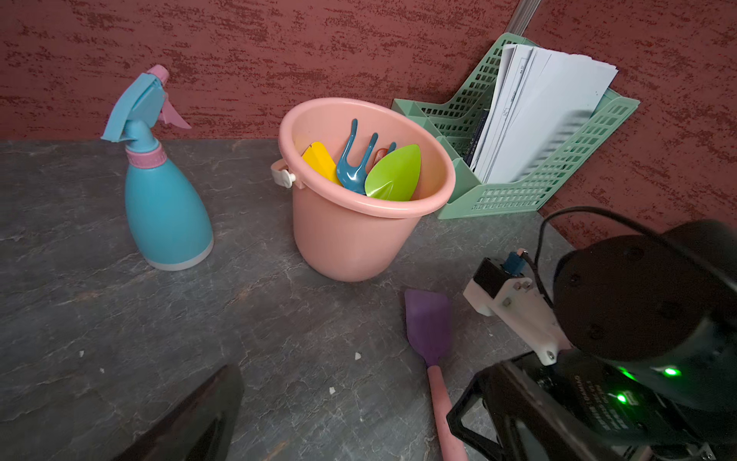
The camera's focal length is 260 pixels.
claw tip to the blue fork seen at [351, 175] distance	13.0 inches
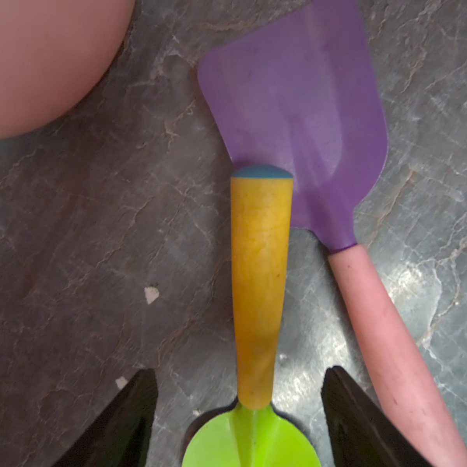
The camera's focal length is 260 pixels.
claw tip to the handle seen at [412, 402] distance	2.8 inches
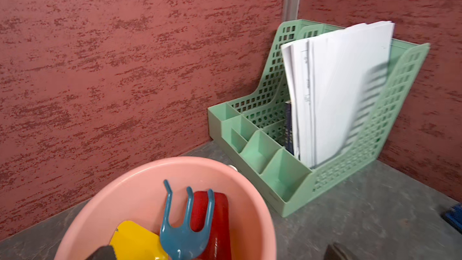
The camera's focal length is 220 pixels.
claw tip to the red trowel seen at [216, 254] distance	8.9 inches
